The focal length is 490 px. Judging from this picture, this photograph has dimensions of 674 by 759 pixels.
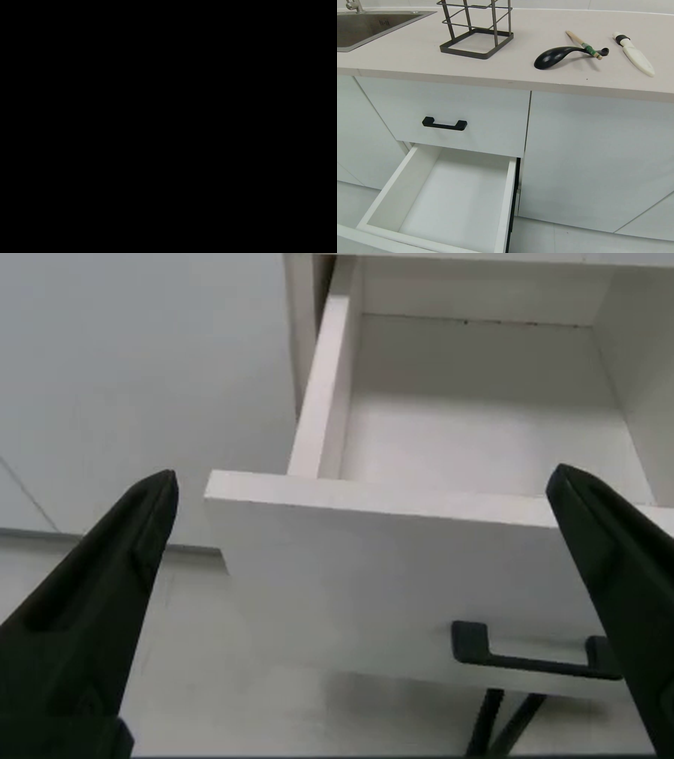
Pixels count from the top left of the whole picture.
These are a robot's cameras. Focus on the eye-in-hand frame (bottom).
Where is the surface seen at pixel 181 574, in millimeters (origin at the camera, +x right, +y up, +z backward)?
(-254, -114, -795)

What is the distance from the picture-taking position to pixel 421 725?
2.141ft

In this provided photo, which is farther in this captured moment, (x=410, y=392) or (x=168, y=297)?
(x=410, y=392)

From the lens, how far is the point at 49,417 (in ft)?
1.687

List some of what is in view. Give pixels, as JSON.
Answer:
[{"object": "pulled-out drawer", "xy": [378, 561]}]

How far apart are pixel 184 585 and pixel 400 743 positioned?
1.332 feet

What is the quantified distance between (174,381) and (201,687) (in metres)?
0.438

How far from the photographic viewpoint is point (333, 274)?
41.3cm

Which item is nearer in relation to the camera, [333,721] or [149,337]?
[149,337]

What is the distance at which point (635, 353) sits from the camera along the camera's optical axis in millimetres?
483

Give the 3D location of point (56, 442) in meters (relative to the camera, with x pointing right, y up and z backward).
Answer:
(-0.316, 0.072, -0.544)

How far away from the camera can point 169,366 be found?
0.445m

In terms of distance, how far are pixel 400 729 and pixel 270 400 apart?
464 mm

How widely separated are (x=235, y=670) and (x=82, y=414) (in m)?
0.403

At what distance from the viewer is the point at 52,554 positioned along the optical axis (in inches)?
32.49

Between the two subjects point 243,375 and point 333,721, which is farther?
point 333,721

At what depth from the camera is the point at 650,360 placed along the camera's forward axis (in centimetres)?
45.6

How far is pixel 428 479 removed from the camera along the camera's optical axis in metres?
0.460
